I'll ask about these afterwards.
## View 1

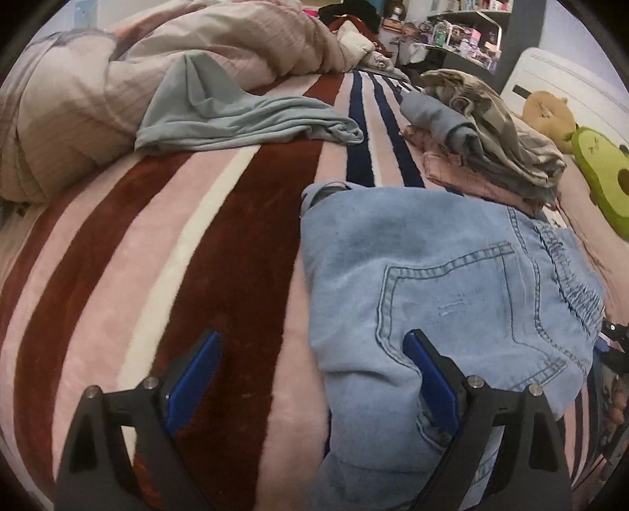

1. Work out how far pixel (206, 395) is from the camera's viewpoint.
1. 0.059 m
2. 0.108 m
2
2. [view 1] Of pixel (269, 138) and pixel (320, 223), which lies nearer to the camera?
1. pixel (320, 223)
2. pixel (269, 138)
1
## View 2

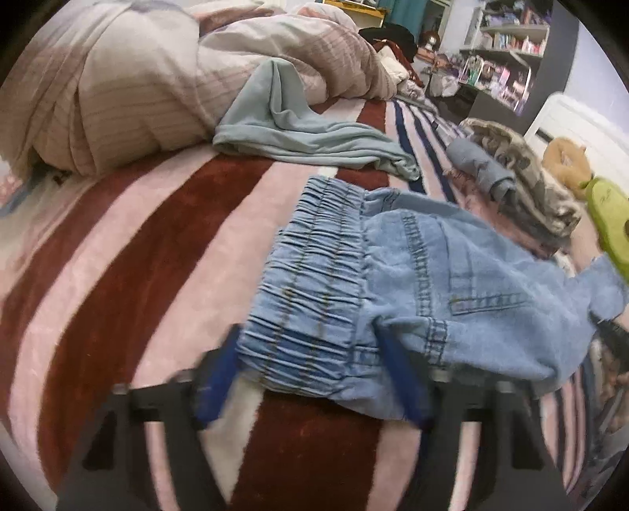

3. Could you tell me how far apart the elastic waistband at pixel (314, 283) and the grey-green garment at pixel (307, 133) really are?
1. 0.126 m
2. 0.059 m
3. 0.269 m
3
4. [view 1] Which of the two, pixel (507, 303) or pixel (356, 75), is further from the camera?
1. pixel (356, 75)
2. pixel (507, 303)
1
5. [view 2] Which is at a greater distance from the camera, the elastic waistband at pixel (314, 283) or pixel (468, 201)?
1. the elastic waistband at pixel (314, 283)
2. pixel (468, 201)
2
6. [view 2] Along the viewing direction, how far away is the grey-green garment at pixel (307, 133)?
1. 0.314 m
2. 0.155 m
1
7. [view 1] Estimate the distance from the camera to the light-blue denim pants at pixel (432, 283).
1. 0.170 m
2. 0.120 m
2
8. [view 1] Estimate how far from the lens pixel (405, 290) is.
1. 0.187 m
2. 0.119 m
2
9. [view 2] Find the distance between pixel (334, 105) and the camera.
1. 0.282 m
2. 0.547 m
2
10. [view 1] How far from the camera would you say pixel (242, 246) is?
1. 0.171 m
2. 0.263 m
1
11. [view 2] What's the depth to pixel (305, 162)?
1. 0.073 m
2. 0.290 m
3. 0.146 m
2
